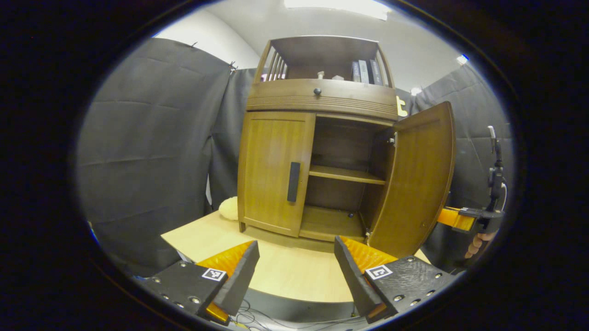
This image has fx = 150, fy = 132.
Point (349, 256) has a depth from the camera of 0.08 m.
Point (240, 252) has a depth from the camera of 0.09 m.
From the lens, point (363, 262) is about 0.07 m away.
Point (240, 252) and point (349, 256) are 0.08 m apart.
